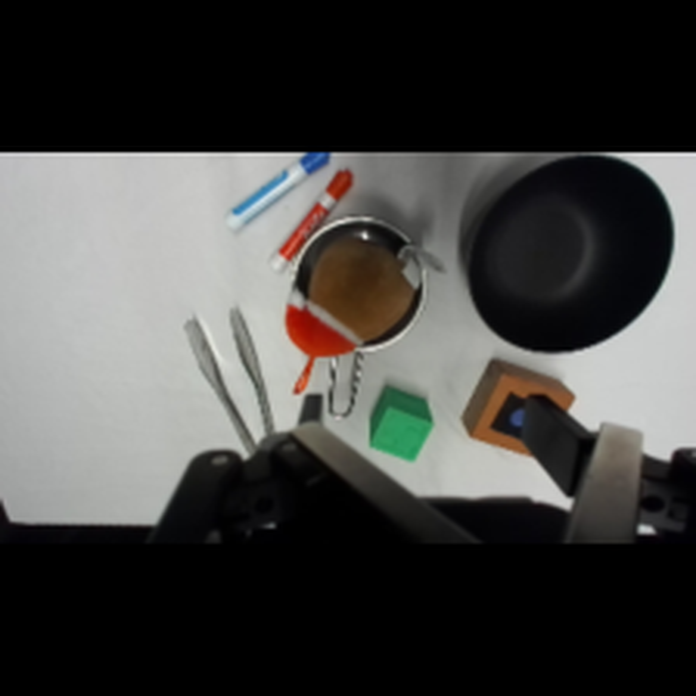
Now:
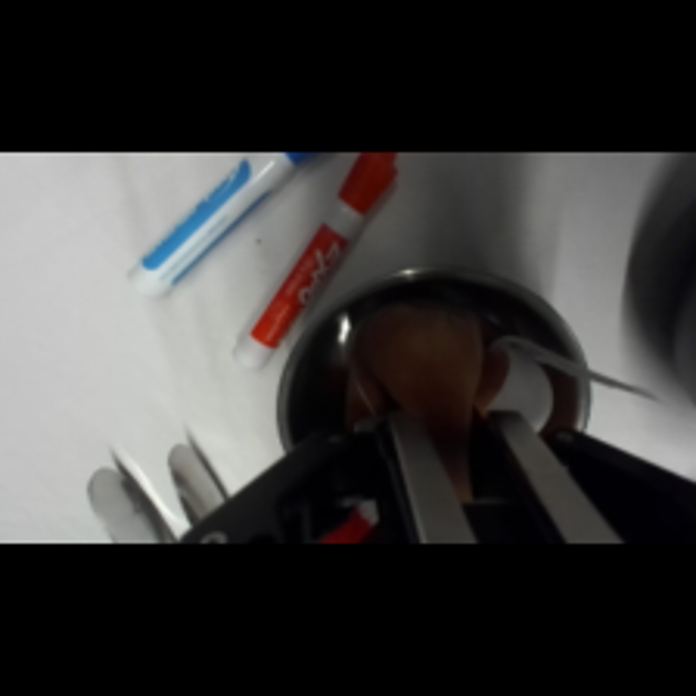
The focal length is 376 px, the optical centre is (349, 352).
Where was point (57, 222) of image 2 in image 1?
[191, 188]
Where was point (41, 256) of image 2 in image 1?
[180, 204]
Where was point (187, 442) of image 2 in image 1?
[235, 310]
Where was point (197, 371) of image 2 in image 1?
[247, 272]
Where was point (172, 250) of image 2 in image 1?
[248, 206]
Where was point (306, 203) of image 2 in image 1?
[310, 192]
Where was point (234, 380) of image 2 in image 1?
[265, 278]
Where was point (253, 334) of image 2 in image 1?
[279, 251]
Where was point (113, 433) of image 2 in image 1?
[197, 303]
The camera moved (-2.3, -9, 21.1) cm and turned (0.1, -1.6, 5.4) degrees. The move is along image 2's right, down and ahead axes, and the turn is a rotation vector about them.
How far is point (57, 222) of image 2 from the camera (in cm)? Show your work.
Match in image 1: (191, 188)
Lens distortion: small
With the camera's turn undone = (191, 188) rotated by (-0.1, 1.6, -5.4) degrees = (189, 206)
Parallax in x = 189 − 57 = 132 px
Pixels from centre = 189 − 349 = -160 px
Depth = (focal length × move right − pixels from centre × move ahead) ÷ parallax = (376 × (-2.3) − (-160) × 21.1) ÷ 132 = (-864.8 − (-3376)) ÷ 132 = 2511.2 ÷ 132 = 19.0 cm
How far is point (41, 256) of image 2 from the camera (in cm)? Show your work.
Match in image 1: (180, 204)
Lens distortion: small
With the camera's turn undone = (180, 204) rotated by (-0.1, 1.6, -5.4) degrees = (180, 222)
Parallax in x = 180 − 41 = 139 px
Pixels from centre = 180 − 349 = -169 px
Depth = (focal length × move right − pixels from centre × move ahead) ÷ parallax = (376 × (-2.3) − (-169) × 21.1) ÷ 139 = (-864.8 − (-3565.9)) ÷ 139 = 2701.1 ÷ 139 = 19.4 cm
